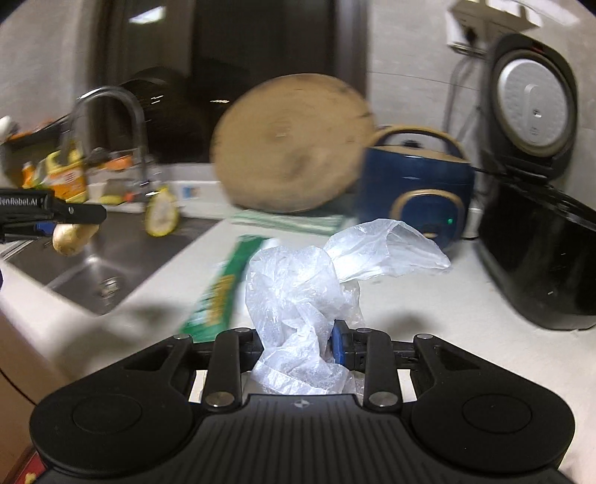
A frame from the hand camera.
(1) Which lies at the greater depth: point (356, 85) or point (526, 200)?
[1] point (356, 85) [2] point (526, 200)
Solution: [1]
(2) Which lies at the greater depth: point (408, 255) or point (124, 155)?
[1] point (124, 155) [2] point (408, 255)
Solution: [1]
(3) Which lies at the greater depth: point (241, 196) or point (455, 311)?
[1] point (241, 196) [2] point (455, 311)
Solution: [1]
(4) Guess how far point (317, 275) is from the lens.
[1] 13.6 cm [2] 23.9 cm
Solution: [1]
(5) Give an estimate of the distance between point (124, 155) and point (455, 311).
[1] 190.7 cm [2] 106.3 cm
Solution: [2]
